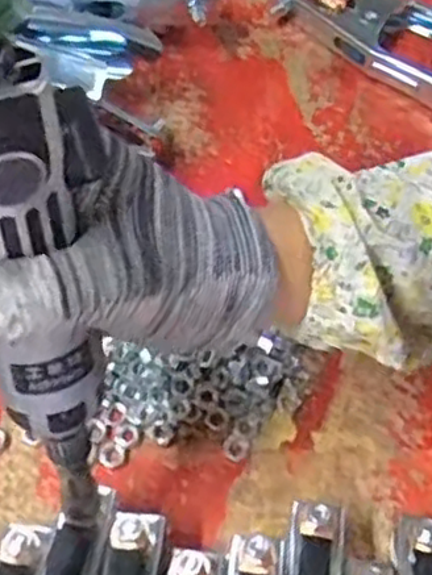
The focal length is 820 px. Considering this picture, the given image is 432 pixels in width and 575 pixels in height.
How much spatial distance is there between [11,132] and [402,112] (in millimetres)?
354

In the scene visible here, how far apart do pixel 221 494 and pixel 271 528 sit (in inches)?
1.15

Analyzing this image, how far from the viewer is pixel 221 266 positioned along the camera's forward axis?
0.905 feet

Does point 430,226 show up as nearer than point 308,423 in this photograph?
Yes

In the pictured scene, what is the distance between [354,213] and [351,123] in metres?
0.23

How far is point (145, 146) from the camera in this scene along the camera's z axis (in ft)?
1.59

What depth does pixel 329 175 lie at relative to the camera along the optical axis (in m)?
0.30

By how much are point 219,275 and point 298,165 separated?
6.6 cm

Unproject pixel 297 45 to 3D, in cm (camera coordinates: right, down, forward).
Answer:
(5.4, -16.3, 54.2)

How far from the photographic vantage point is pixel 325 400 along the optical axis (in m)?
0.43

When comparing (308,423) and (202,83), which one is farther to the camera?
(202,83)

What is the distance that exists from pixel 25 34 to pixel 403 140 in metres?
0.23

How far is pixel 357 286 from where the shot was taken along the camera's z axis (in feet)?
0.96

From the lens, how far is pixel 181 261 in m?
0.26

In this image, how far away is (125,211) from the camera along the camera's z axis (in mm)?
258

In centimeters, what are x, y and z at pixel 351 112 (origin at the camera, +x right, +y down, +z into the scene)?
(8.6, -11.1, 51.5)

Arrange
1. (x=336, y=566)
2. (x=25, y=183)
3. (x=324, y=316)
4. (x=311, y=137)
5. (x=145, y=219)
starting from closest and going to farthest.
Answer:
(x=25, y=183) → (x=145, y=219) → (x=324, y=316) → (x=336, y=566) → (x=311, y=137)

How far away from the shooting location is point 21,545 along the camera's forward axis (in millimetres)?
367

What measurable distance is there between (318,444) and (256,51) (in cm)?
26.2

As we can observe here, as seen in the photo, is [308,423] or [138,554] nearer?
[138,554]

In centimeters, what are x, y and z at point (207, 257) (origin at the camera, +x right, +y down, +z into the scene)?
(-0.3, -1.0, 27.2)

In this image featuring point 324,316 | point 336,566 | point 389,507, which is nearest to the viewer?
point 324,316

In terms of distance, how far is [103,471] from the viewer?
0.42 m
